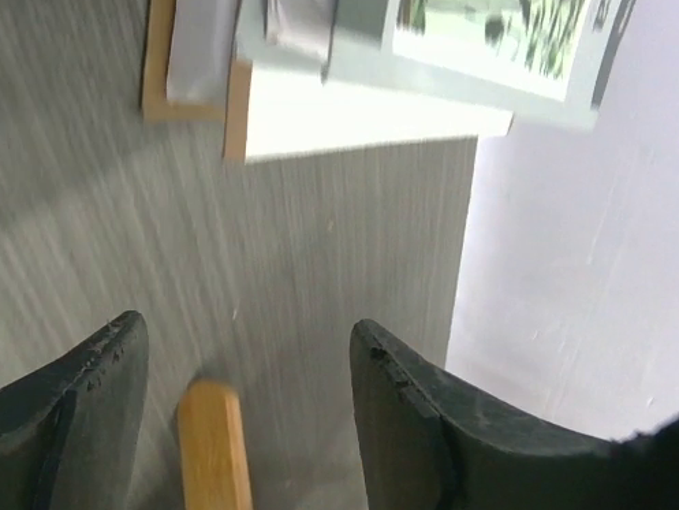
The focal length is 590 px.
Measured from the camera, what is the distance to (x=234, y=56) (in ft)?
0.556

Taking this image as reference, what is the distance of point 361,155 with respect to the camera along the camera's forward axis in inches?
12.53

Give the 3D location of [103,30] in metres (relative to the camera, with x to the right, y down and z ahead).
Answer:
(-0.072, -0.069, 0.172)

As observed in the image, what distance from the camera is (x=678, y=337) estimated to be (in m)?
0.444

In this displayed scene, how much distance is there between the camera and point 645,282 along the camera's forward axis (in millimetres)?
437

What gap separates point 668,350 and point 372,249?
24.0 cm

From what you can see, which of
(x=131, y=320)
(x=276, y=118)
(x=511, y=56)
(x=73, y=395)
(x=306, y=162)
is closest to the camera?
(x=73, y=395)

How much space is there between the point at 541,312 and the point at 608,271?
0.075 m

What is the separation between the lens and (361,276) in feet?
1.222

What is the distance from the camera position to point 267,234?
10.99 inches

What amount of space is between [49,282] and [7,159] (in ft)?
0.156

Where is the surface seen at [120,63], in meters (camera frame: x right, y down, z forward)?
(-0.070, -0.061, 0.181)

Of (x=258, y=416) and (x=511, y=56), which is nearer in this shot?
(x=511, y=56)

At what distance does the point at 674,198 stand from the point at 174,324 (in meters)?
0.317

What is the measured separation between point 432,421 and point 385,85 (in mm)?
108

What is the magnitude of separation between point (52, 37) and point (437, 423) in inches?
5.91

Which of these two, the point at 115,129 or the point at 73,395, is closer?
the point at 73,395

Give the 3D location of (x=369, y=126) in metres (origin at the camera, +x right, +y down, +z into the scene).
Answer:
(0.011, -0.051, 0.236)

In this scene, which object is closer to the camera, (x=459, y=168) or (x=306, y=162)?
(x=306, y=162)

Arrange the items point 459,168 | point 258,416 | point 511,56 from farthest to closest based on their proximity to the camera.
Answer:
point 459,168, point 258,416, point 511,56

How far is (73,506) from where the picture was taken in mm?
82

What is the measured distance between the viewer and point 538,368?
54.6 centimetres

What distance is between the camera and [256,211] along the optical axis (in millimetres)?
266
